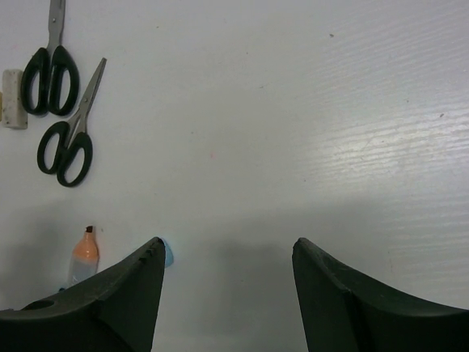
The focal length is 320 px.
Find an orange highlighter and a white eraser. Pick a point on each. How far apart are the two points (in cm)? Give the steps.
Orange highlighter: at (84, 255), depth: about 26.8 cm
White eraser: at (14, 99), depth: about 29.3 cm
Gap in the image plane: about 16.1 cm
Depth gap = 29.3 - 26.8 = 2.5 cm
Total distance = sqrt(gap in the image plane^2 + depth gap^2) = sqrt(16.1^2 + 2.5^2) = 16.3 cm
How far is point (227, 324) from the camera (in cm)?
23.5
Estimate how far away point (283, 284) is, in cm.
22.0
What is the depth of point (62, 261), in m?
0.289
